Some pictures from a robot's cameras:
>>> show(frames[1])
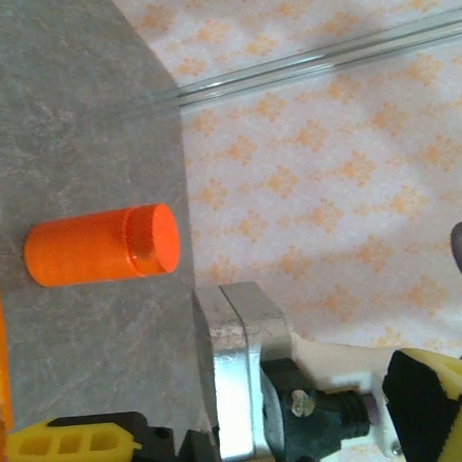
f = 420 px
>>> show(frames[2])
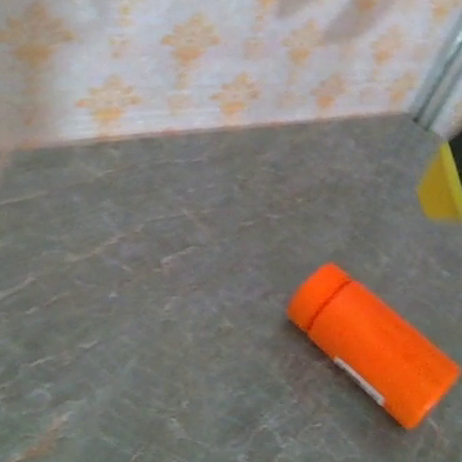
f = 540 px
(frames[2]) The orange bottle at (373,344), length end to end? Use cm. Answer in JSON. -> {"value_cm": 11.0}
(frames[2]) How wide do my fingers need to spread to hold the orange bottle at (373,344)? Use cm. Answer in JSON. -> {"value_cm": 4.9}
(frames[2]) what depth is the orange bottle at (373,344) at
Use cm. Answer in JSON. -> {"value_cm": 34.7}
